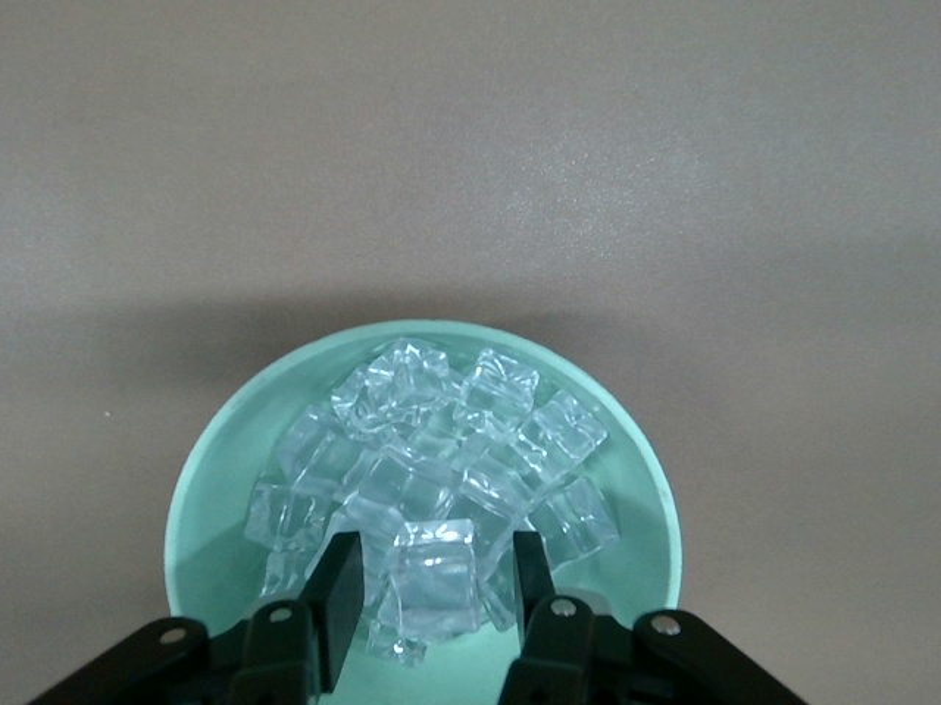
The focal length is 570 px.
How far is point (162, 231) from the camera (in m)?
0.19
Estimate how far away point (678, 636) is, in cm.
10.3
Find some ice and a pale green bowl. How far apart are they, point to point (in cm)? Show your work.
Ice: pixel (430, 605), depth ≈ 16.3 cm
Pale green bowl: pixel (213, 569), depth ≈ 16.0 cm
Gap across the image ≈ 6.2 cm
Depth gap = 16.3 − 16.0 = 0.3 cm
Total distance = √(gap across the image² + depth gap²) = √(6.2² + 0.3²) = 6.2 cm
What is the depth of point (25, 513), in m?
0.20
